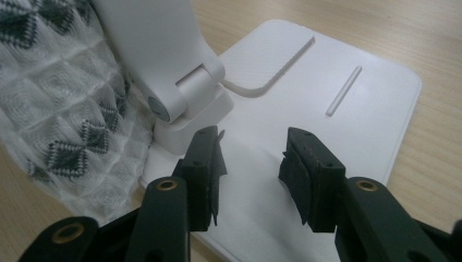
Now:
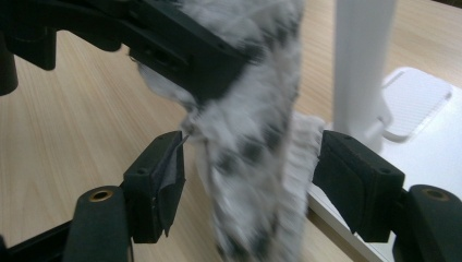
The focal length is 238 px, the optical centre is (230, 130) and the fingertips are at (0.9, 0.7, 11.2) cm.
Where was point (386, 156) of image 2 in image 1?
[235, 115]
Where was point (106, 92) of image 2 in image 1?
out of view
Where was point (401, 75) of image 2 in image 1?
[266, 27]
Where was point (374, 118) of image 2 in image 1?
[195, 66]
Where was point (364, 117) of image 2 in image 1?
[169, 65]
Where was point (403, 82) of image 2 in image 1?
[267, 33]
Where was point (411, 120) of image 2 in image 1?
[265, 71]
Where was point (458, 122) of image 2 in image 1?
[318, 69]
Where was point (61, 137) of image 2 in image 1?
out of view
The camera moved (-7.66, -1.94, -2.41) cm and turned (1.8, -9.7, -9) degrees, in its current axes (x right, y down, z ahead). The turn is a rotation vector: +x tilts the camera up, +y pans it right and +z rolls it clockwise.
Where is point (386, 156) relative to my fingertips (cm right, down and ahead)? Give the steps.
Match in image 1: (235, 115)
Lens distortion: small
Corrected for the turn = (235, 115) rotated by (-1.8, 9.7, 9) degrees = (277, 126)
Shift in x = 277 - 386 = -109 px
Pixels from centre = 277 - 230 = 47 px
Depth = (focal length · move right - pixels from centre · move ahead) / shift = (238 · (-7.66) - 47 · (-2.41)) / (-109) = (-1823.08 - (-113.27)) / (-109) = -1709.81 / (-109) = 15.7 cm
Right of the camera = (x - centre x) · depth / focal length = (386 - 230) · 15.7 / 238 = 10.3 cm
Down from the camera = (y - centre y) · depth / focal length = (156 - 130) · 15.7 / 238 = 1.7 cm
Offset = (right, down, depth) - fingertips = (10.3, 1.7, 15.7) - (0.9, 0.7, 11.2) = (9.4, 1.0, 4.5) cm
Between the fingers? no
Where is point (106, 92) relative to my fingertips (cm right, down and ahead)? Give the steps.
Match in image 1: out of view, so can't triangulate
Depth by eye ≈ 22.9 cm
Right of the camera ≈ -12.1 cm
Down from the camera ≈ -3.7 cm
Offset = (right, down, depth) - fingertips = (-12.1, -3.7, 22.9) - (0.9, 0.7, 11.2) = (-13.0, -4.4, 11.7) cm
Between the fingers? no
